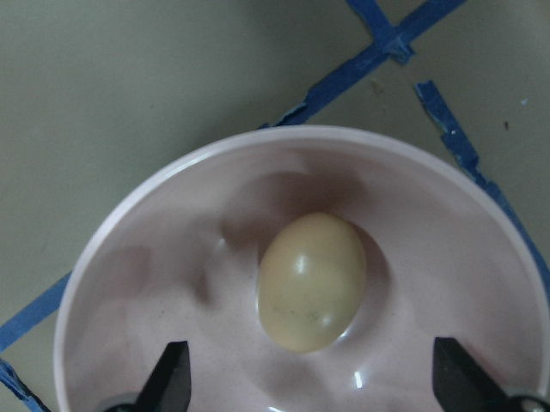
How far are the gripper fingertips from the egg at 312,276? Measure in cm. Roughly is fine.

3 cm away.

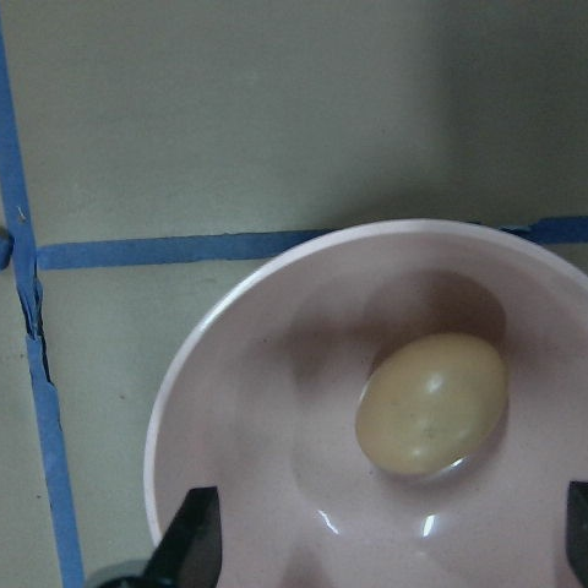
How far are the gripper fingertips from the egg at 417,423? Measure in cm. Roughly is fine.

3 cm away.

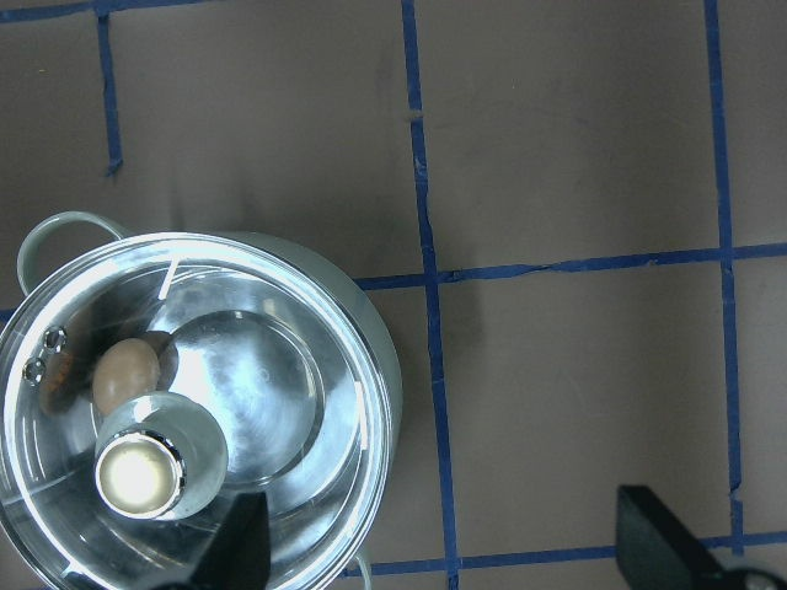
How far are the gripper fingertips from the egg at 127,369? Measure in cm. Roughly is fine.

30 cm away.

